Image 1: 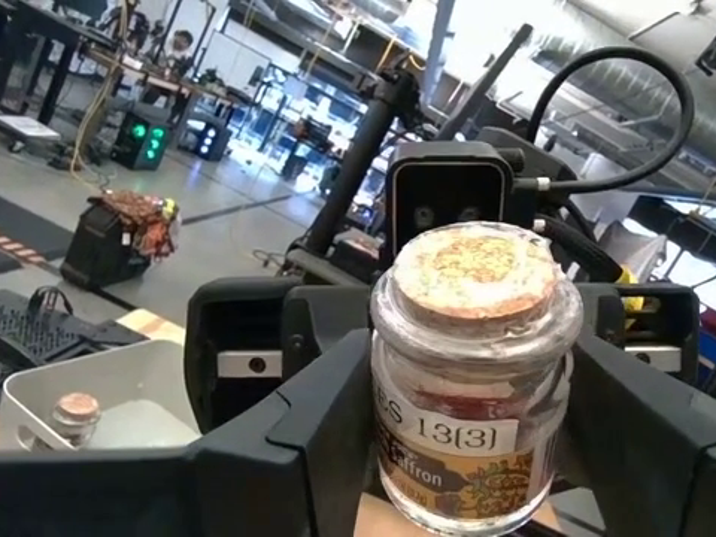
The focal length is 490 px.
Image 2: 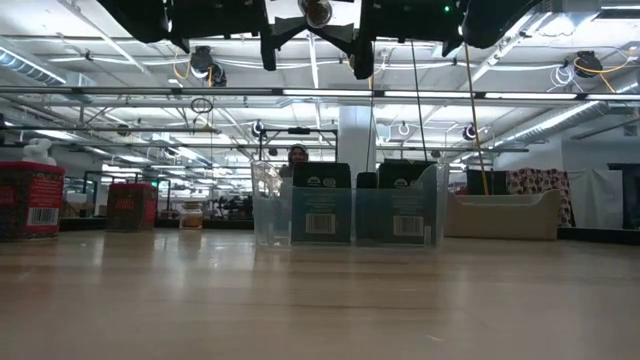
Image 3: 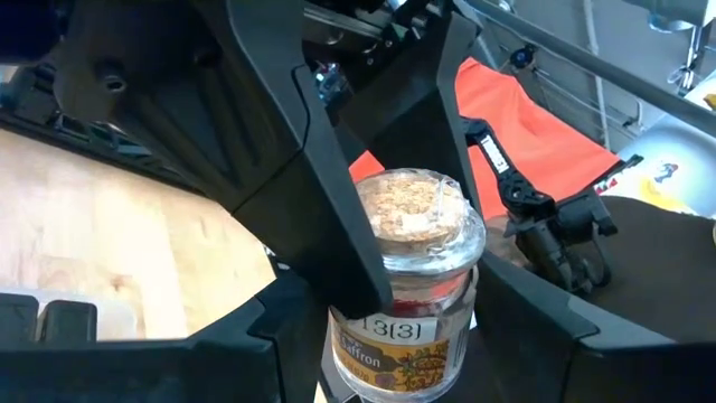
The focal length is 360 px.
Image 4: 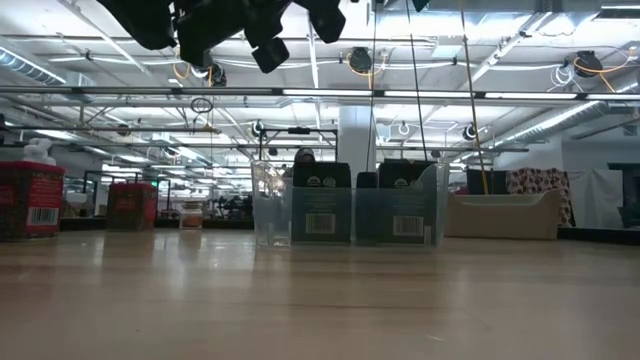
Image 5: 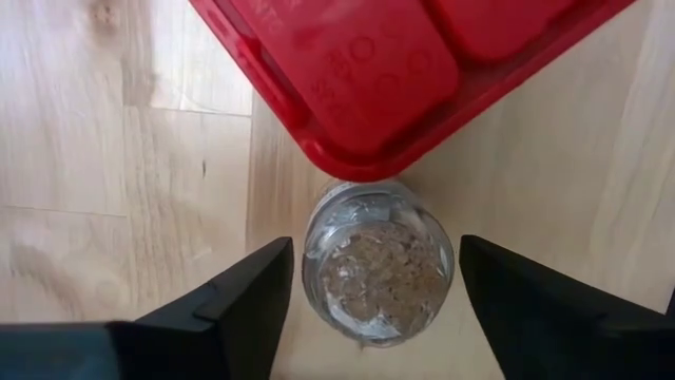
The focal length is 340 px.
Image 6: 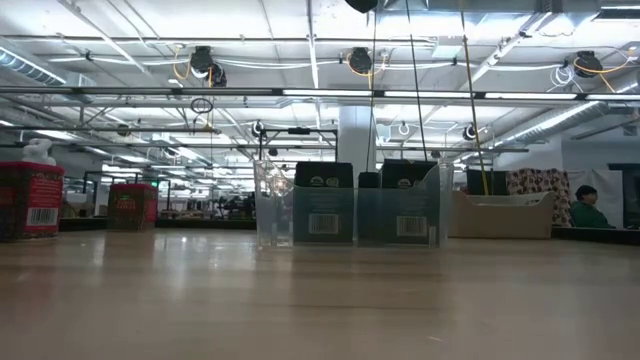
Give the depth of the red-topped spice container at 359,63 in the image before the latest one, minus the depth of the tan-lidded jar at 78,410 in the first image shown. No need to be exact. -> -375 mm
